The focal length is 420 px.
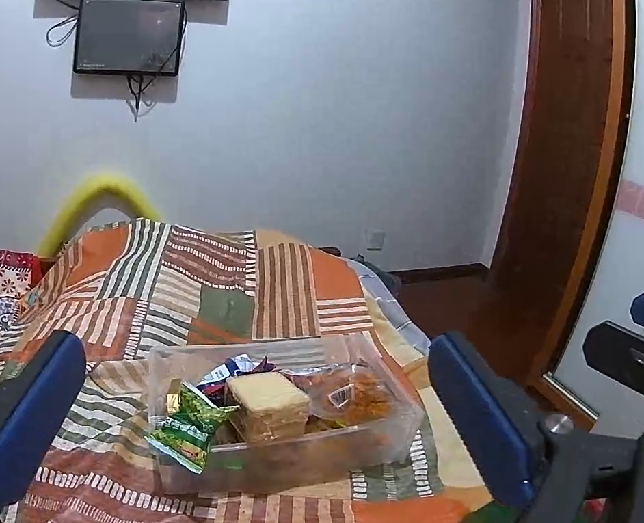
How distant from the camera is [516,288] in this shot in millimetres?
2310

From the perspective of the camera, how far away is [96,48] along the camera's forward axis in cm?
118.5

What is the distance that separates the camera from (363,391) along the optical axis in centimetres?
37.8

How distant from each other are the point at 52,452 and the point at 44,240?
55.42 inches

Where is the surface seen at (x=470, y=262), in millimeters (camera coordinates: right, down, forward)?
(955, 21, 2595)

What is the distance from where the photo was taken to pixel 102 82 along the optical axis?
131.2 cm

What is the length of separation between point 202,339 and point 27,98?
1261mm

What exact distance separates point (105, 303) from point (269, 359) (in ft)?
1.107

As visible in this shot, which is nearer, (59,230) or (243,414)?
(243,414)

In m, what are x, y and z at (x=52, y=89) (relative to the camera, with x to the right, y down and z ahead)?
(-0.993, -0.628, 1.233)

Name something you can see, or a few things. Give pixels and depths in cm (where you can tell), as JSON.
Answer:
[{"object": "clear plastic box", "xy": [385, 446]}, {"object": "green packet", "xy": [190, 429], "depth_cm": 31.2}]

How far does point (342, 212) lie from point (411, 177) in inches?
16.72

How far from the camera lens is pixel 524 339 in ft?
6.474

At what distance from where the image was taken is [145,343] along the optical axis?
0.604 m

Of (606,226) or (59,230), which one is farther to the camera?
(59,230)

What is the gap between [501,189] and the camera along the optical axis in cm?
241.5

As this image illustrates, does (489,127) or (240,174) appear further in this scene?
(489,127)

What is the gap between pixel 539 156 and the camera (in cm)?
209.8
